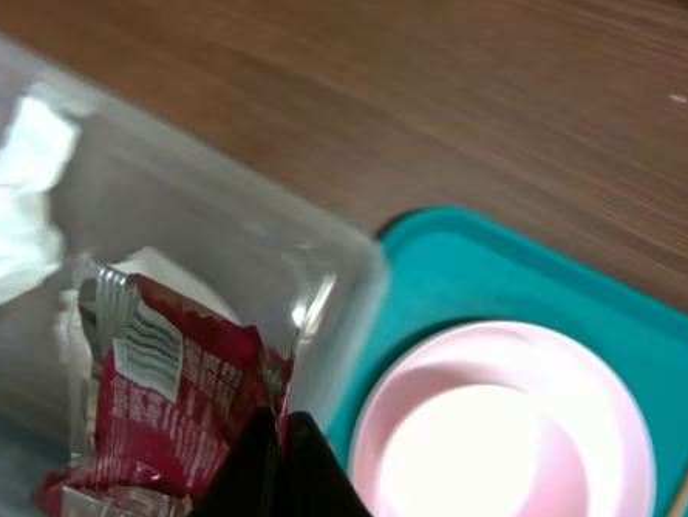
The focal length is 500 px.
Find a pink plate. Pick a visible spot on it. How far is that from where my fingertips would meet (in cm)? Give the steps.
Where the fingertips would meet: pixel (277, 432), depth ≈ 9.5 cm
Pink plate: pixel (503, 445), depth ≈ 31.7 cm
Ahead = object depth - fingertip depth = 31.7 - 9.5 = 22.2 cm
Right of the fingertips ≈ 14.1 cm
Down from the fingertips ≈ 8.7 cm
Distance = √(ahead² + right² + down²) = √(22.2² + 14.1² + 8.7²) = 27.7 cm
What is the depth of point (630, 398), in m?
0.304
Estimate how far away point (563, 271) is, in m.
0.324
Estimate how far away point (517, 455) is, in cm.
31.7
